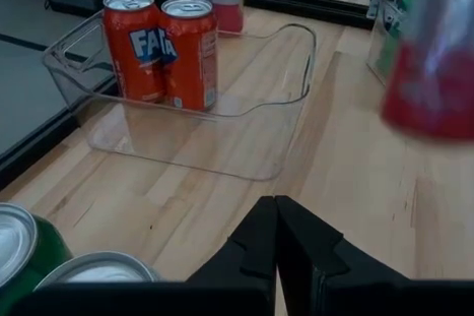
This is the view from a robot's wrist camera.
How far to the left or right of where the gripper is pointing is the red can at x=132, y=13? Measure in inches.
To be in line with the red can at x=132, y=13, the fingertips should slide 4.9 inches to the left.
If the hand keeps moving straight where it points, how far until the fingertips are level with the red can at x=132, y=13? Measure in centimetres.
Along the tool axis, the red can at x=132, y=13 sits beyond the tool tip by 27.3 centimetres.
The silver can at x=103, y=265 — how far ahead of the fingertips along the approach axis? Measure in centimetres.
Along where the gripper points, the separation between its tips and the silver can at x=103, y=265 is 2.3 centimetres.
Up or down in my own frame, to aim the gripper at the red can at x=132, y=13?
In the gripper's own frame, the vertical direction toward the red can at x=132, y=13 is up.
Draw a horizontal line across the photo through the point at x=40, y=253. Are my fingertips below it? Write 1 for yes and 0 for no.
0.
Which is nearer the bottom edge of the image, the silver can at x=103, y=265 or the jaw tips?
The silver can at x=103, y=265 is closer to the bottom edge than the jaw tips.
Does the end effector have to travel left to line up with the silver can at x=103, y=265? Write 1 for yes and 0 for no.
1
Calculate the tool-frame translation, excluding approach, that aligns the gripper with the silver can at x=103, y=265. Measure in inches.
The alignment correction needed for the silver can at x=103, y=265 in the gripper's own frame is 2.8 inches to the left and 1.6 inches down.
